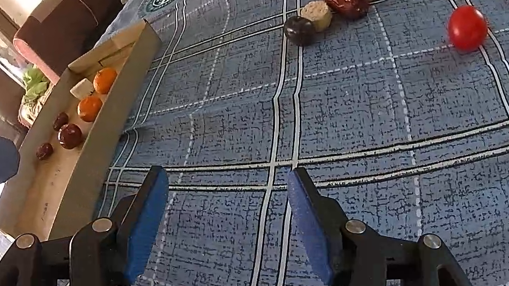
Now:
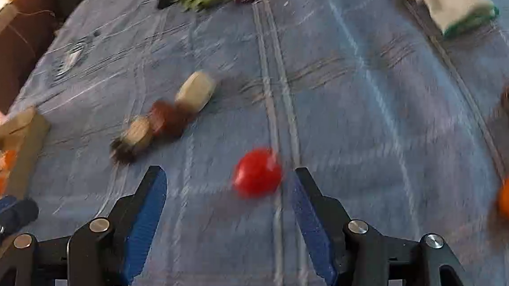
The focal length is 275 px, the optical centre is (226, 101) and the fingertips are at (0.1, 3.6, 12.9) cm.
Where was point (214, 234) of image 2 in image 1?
[443, 89]
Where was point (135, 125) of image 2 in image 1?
[311, 6]
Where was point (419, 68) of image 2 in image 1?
out of view
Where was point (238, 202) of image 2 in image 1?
[452, 60]
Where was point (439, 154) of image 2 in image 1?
out of view
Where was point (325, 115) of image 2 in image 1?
out of view
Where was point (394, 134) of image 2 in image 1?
out of view
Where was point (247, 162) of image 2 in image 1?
[460, 20]
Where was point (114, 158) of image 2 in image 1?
[289, 37]
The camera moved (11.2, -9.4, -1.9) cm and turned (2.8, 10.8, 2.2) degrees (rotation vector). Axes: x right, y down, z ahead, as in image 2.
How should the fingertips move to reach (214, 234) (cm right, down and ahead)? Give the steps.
Same point in image 1: (443, 89)
Lens distortion: too large to triangulate
Depth by eye ≈ 17.0 cm
Right of the camera ≈ -0.8 cm
Down from the camera ≈ 9.0 cm
Offset = (right, down, depth) − fingertips = (-0.8, 9.0, 17.0) − (0.1, 3.6, 12.9) = (-0.9, 5.4, 4.1) cm
Would the fingertips close on that exact spot? no
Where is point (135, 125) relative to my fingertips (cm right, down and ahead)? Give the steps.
Same point in image 1: (311, 6)
Lens distortion: too large to triangulate
Depth by eye ≈ 25.0 cm
Right of the camera ≈ -8.6 cm
Down from the camera ≈ 2.3 cm
Offset = (right, down, depth) − fingertips = (-8.6, 2.3, 25.0) − (0.1, 3.6, 12.9) = (-8.7, -1.3, 12.1) cm
Would the fingertips close on that exact spot? no
